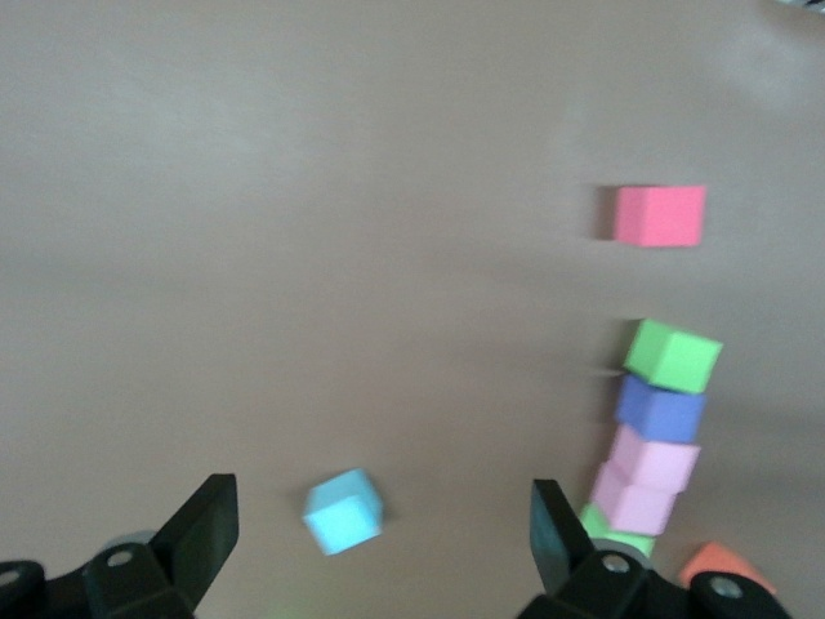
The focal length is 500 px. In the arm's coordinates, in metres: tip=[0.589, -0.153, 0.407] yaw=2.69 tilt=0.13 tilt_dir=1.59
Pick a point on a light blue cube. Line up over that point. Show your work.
Light blue cube: pixel (344, 511)
Spot straight below the gripper: (386, 297)
Gap right in the picture ≈ -0.052 m
Gap up in the picture ≈ -0.232 m
Picture right, in the arm's axes = (cos(yaw), sin(yaw)) = (cos(2.69), sin(2.69)) = (-0.900, 0.436)
Picture up, in the arm's axes = (-sin(yaw), cos(yaw)) = (-0.436, -0.900)
Move = gap right · picture right + gap up · picture up = -0.052 · (-0.900, 0.436) + (-0.232) · (-0.436, -0.900) = (0.148, 0.186) m
New position = tip + move = (0.589, -0.153) + (0.148, 0.186) = (0.737, 0.033) m
Length of the move = √(0.148² + 0.186²) = 0.238 m
Already lined up (within 0.02 m)? 0.238 ≥ 0.02, so no
